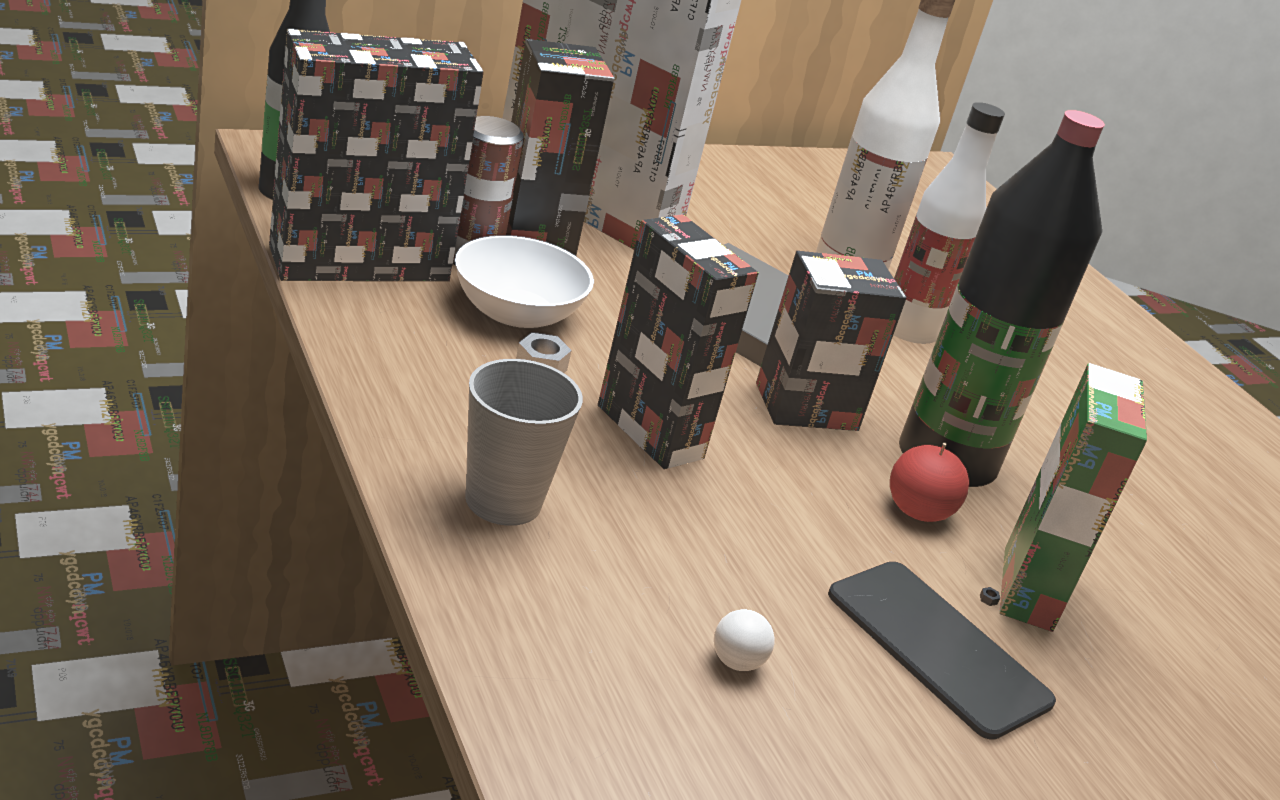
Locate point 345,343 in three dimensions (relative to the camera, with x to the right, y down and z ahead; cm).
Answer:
(-24.1, -4.6, 117.6)

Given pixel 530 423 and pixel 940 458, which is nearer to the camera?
pixel 530 423

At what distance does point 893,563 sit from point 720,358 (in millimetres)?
200

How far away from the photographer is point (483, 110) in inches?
63.06

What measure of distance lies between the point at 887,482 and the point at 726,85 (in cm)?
69.8

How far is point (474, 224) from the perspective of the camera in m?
1.293

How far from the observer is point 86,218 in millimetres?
2800

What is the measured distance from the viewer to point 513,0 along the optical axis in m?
1.540

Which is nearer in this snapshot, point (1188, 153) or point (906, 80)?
point (906, 80)

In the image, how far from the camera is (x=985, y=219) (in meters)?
1.112

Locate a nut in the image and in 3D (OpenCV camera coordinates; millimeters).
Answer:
[545,351], at (-80, -41, 1216)

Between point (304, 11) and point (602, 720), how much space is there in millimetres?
717

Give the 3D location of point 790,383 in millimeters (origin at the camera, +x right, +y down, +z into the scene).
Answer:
(124, -14, 1190)

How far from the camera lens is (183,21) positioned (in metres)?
3.737

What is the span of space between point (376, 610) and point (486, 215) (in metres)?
0.855

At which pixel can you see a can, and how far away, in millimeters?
(489,180), 1270 millimeters

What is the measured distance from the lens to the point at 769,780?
34.33 inches

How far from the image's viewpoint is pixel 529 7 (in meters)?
1.411

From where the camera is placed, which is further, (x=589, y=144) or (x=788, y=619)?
(x=589, y=144)
